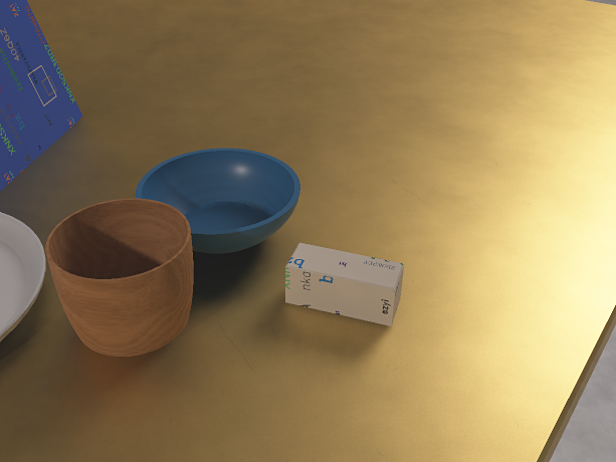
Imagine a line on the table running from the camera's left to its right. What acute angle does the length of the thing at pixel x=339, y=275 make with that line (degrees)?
~18°

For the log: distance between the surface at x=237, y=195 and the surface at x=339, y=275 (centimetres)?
~11 cm

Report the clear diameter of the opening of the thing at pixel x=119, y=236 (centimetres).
~6 cm

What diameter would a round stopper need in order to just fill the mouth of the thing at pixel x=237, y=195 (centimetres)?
~8 cm

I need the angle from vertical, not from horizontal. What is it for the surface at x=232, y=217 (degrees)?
~90°

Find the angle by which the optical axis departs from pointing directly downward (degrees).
~55°

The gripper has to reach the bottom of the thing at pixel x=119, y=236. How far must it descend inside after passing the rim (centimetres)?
~4 cm

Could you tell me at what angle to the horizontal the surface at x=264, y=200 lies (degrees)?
~43°

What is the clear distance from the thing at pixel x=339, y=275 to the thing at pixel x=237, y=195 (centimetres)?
~2 cm

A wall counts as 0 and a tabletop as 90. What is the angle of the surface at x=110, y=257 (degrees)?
~7°

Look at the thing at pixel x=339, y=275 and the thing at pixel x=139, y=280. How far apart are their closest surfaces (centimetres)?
~4 cm

